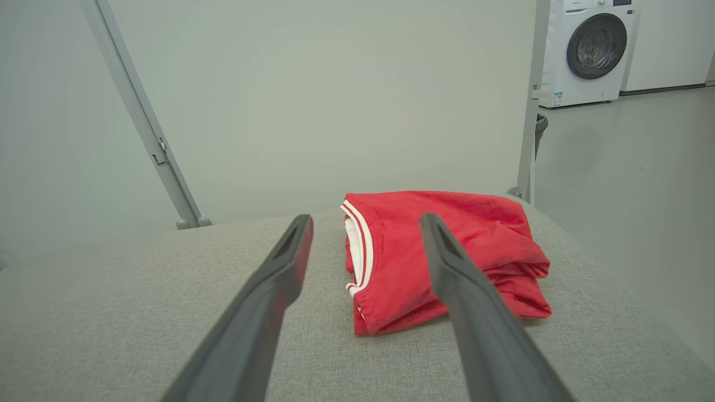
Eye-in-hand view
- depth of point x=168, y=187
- ~77.4cm
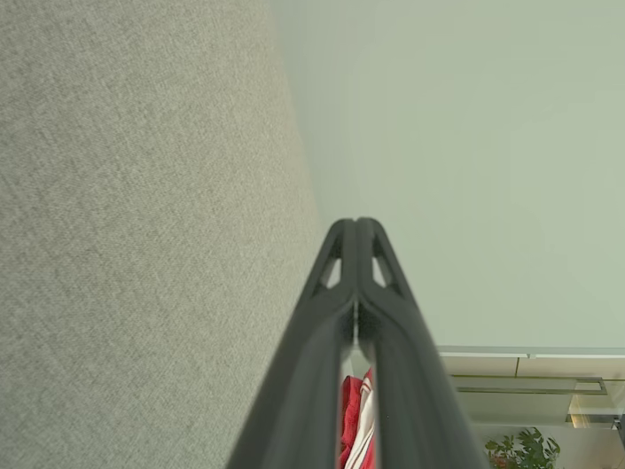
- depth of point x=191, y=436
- ~23.6cm
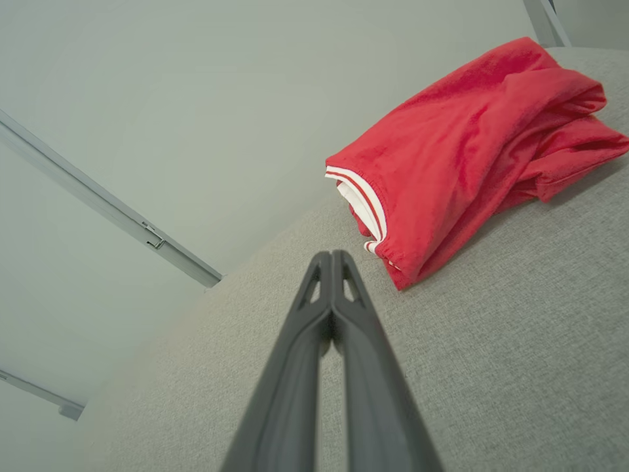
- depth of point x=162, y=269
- ~87.8cm
